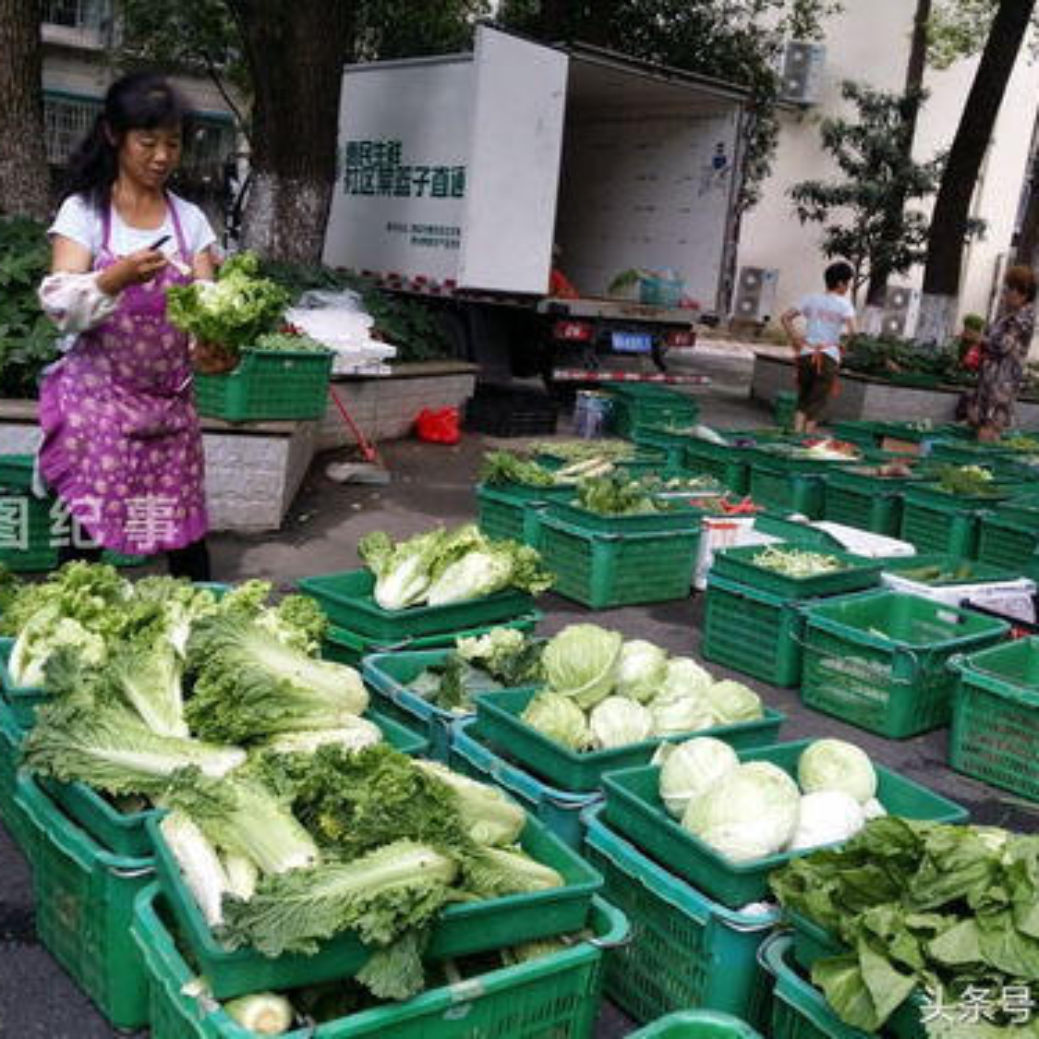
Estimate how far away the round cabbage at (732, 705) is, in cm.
372.3
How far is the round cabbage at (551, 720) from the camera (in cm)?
343.6
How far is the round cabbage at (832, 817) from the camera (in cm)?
304.3
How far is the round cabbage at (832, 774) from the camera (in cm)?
327.5
